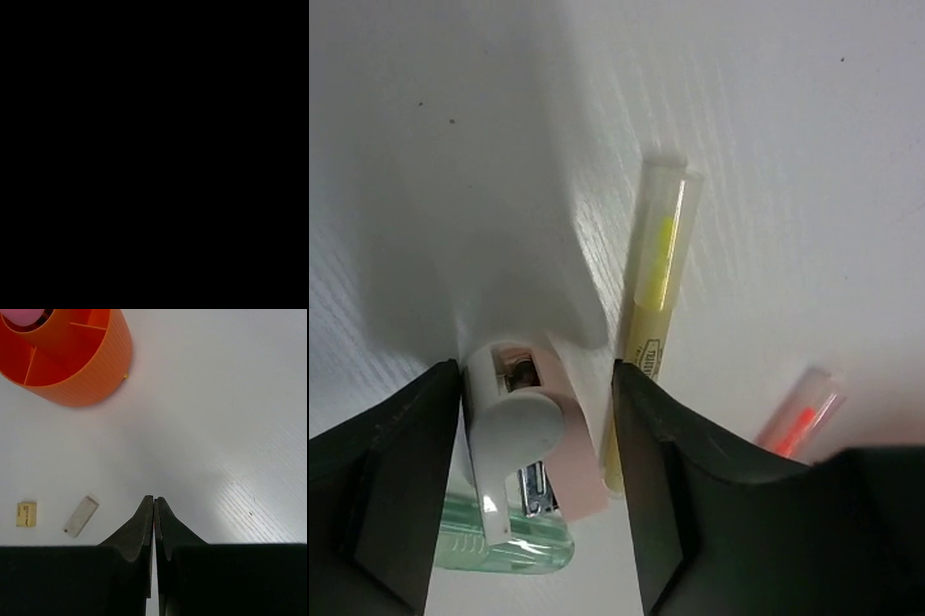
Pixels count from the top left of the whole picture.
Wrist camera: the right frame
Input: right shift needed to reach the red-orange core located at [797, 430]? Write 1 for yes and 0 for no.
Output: 1
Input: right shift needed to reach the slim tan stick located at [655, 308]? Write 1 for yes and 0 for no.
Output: 1
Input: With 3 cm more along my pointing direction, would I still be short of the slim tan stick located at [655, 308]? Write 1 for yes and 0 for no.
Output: 0
